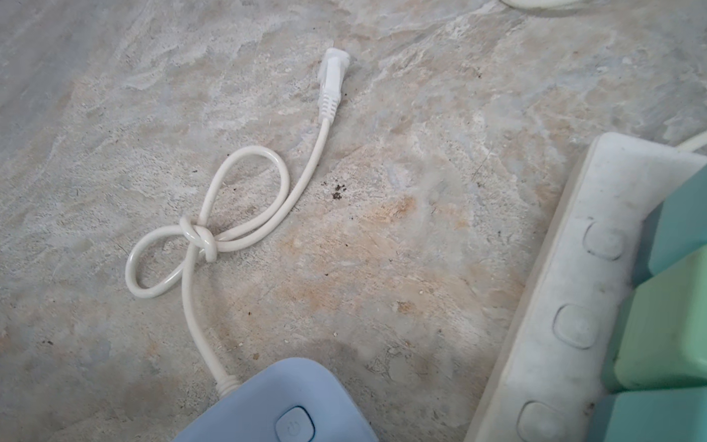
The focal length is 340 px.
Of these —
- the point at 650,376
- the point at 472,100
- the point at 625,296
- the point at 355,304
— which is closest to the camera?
the point at 650,376

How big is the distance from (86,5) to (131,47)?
0.134 metres

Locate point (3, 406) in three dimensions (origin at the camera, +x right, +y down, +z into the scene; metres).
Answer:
(-0.220, 0.108, 0.186)

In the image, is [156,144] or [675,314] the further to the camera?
[156,144]

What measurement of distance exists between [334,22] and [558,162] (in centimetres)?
21.6

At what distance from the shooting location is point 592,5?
11.00 inches

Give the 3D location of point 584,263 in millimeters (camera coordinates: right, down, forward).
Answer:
(102, 19, 156)

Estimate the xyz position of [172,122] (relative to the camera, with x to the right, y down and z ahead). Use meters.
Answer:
(-0.156, -0.077, 0.292)

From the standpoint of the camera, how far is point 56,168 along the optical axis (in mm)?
288

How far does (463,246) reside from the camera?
0.651 feet

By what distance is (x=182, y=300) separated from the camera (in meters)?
0.206

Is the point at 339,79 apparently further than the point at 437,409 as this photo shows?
Yes

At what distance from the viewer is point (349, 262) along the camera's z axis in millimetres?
203

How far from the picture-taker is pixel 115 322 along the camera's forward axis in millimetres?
205

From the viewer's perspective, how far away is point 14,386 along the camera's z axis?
19.2 cm

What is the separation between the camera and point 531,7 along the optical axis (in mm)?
286

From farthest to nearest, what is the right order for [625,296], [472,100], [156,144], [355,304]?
[156,144] → [472,100] → [355,304] → [625,296]

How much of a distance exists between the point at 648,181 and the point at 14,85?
55.2 cm

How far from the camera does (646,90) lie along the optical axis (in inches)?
9.25

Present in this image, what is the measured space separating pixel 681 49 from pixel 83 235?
42.9 cm

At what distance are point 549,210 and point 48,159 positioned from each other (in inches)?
15.68

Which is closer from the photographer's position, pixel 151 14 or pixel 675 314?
pixel 675 314

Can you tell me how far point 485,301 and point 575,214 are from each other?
0.184 feet
